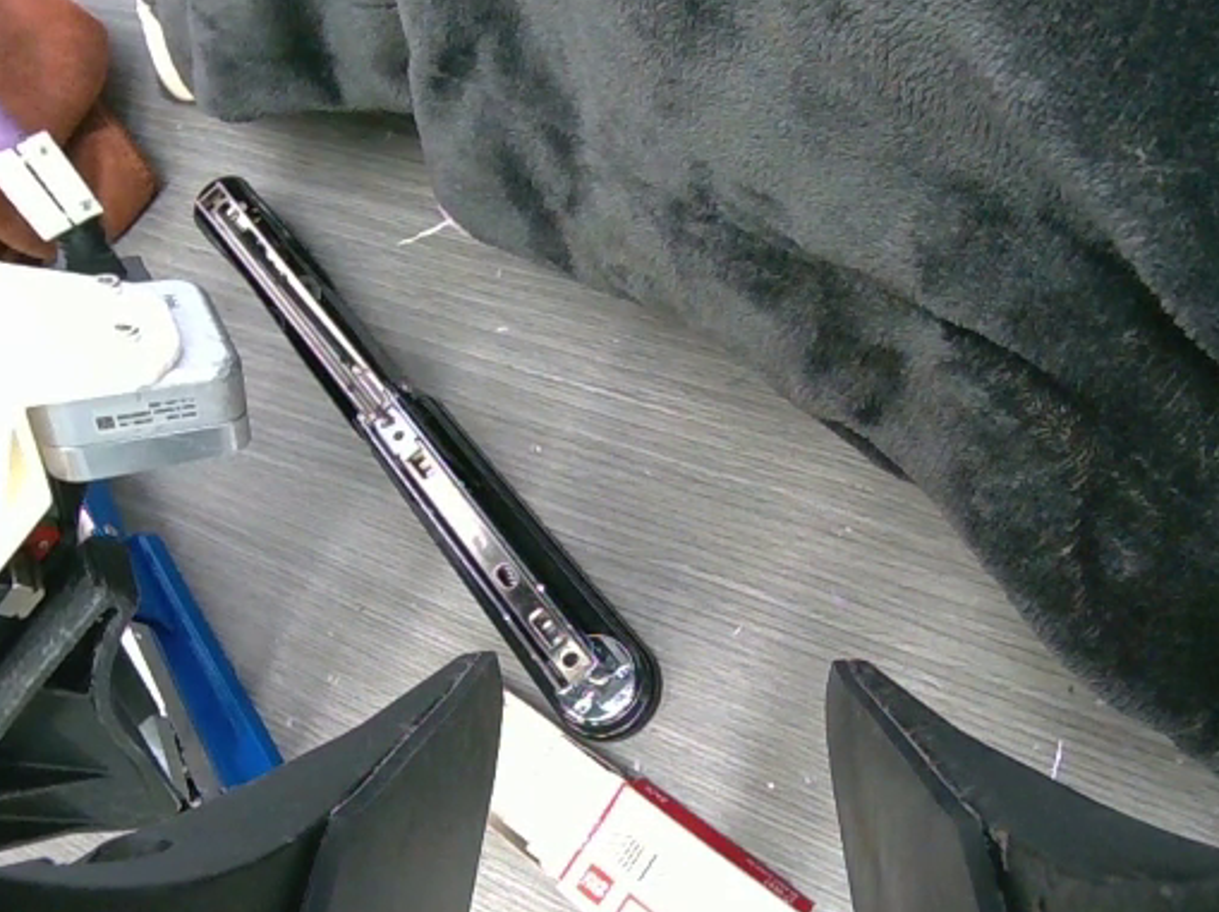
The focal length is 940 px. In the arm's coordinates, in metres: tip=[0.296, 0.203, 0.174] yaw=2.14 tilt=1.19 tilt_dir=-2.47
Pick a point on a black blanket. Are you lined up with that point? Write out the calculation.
Black blanket: pixel (1066, 238)
Spot straight below the gripper: (797, 768)
Gap right in the picture ≈ 0.070 m
Gap up in the picture ≈ 0.073 m
Picture right, in the arm's axes = (cos(yaw), sin(yaw)) = (cos(2.14), sin(2.14)) = (-0.539, 0.842)
Picture up, in the arm's axes = (-sin(yaw), cos(yaw)) = (-0.842, -0.539)
Move = gap right * picture right + gap up * picture up = 0.070 * (-0.539, 0.842) + 0.073 * (-0.842, -0.539) = (-0.099, 0.020) m
New position = tip + move = (0.296, 0.203) + (-0.099, 0.020) = (0.197, 0.223) m
Distance to move = sqrt((-0.099)^2 + 0.020^2) = 0.101 m
Lined up (within 0.02 m)? 0.101 >= 0.02, so no
